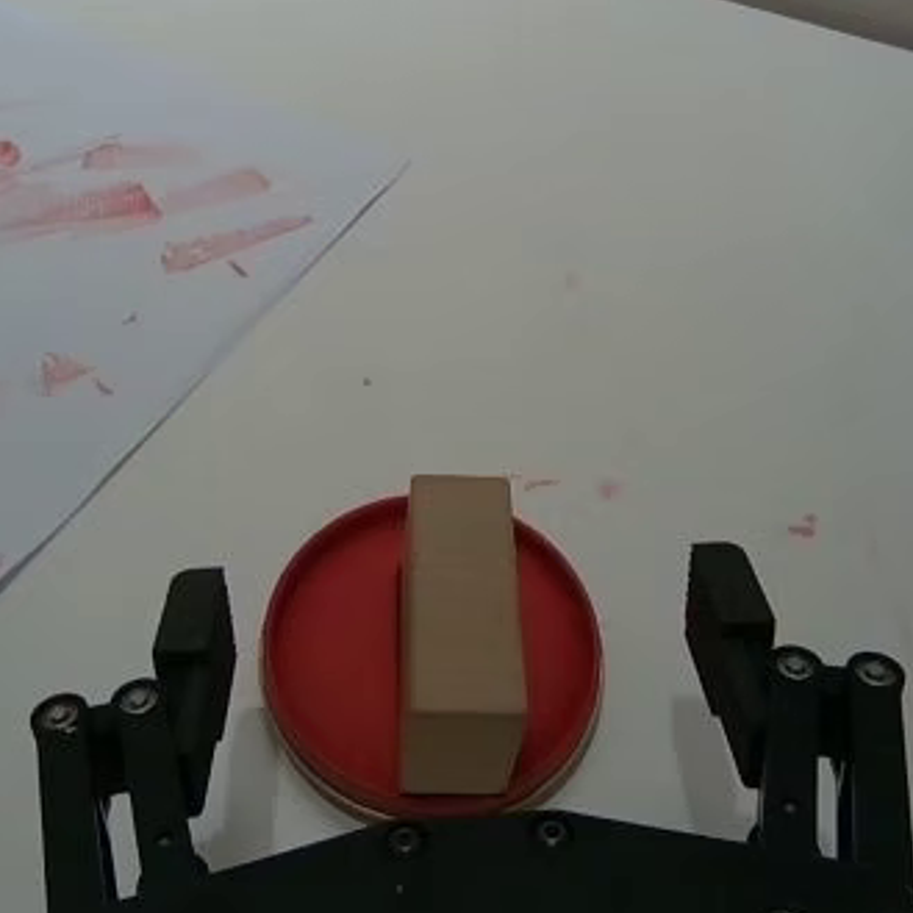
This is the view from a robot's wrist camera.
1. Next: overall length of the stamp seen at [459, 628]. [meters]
approximately 0.055 meters
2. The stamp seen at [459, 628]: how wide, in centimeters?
approximately 2.0 centimeters
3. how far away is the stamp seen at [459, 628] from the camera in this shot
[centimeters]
approximately 18.0 centimeters
